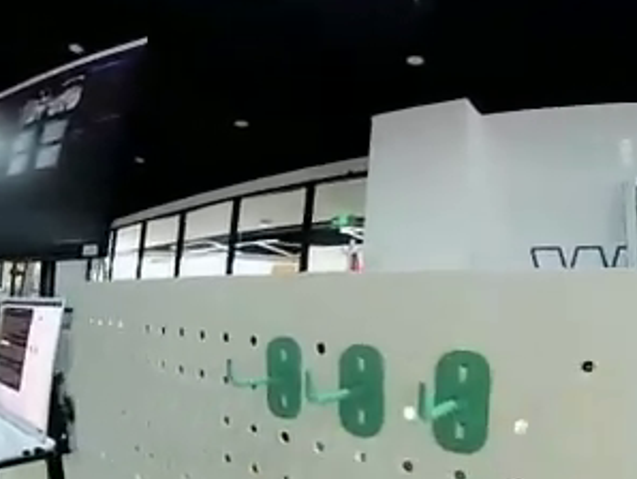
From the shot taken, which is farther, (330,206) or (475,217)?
(330,206)

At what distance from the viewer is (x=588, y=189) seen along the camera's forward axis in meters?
2.35

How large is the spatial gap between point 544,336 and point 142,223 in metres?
6.37

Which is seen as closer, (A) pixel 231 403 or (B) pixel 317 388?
(B) pixel 317 388

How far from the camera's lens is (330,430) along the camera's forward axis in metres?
0.21

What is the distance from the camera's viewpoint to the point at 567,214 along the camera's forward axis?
2.41 metres

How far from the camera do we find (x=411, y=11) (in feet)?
7.75

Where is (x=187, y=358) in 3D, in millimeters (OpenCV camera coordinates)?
(-94, 79, 300)

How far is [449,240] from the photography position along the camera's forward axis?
272.7cm

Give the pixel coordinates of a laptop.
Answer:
[26, 398]

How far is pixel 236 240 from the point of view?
481.3 centimetres

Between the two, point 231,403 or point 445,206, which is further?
point 445,206

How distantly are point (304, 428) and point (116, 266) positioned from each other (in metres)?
6.61

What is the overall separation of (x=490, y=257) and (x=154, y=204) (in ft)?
14.18

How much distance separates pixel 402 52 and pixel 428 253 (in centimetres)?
131.8

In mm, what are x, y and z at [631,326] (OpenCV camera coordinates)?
(116, 30, 137)

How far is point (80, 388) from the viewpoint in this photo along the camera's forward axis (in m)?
0.43

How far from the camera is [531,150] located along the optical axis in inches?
103.56
